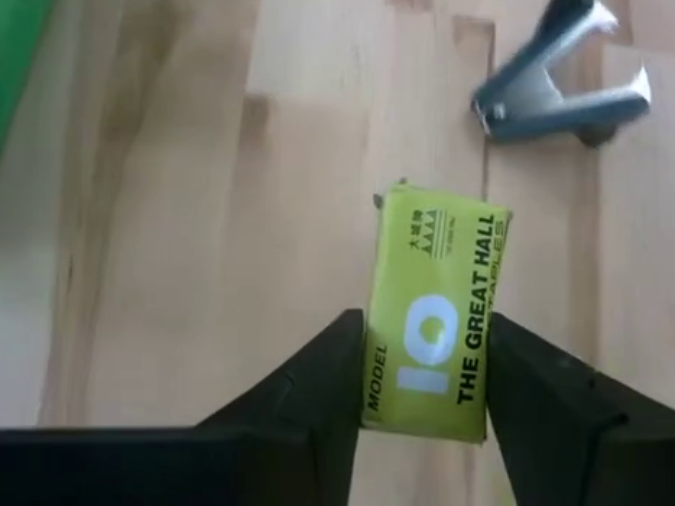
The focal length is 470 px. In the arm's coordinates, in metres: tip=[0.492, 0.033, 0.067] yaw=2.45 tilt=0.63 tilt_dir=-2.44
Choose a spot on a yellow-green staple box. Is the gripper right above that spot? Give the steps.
Yellow-green staple box: pixel (434, 311)
Spot straight below the gripper: (422, 333)
Error right in the image ≈ -0.001 m
Error up in the image ≈ 0.003 m
Image right, in the arm's axes = (cos(yaw), sin(yaw)) = (cos(2.45), sin(2.45)) = (-0.770, 0.638)
Image up, in the arm's axes = (-sin(yaw), cos(yaw)) = (-0.638, -0.770)
Move = error right * image right + error up * image up = -0.001 * (-0.770, 0.638) + 0.003 * (-0.638, -0.770) = (-0.001, -0.003) m
Target = tip + move = (0.492, 0.033) + (-0.001, -0.003) = (0.491, 0.030) m
Distance to move = sqrt((-0.001)^2 + (-0.003)^2) = 0.003 m
Lined up (within 0.02 m)? 0.003 < 0.02, so yes
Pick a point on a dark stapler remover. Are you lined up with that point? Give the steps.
Dark stapler remover: pixel (528, 99)
Spot straight below the gripper: (422, 333)
Error right in the image ≈ 0.049 m
Error up in the image ≈ 0.088 m
Image right, in the arm's axes = (cos(yaw), sin(yaw)) = (cos(2.45), sin(2.45)) = (-0.770, 0.638)
Image up, in the arm's axes = (-sin(yaw), cos(yaw)) = (-0.638, -0.770)
Move = error right * image right + error up * image up = 0.049 * (-0.770, 0.638) + 0.088 * (-0.638, -0.770) = (-0.094, -0.036) m
Target = tip + move = (0.492, 0.033) + (-0.094, -0.036) = (0.398, -0.003) m
Distance to move = sqrt((-0.094)^2 + (-0.036)^2) = 0.101 m
Lined up (within 0.02 m)? 0.101 >= 0.02, so no
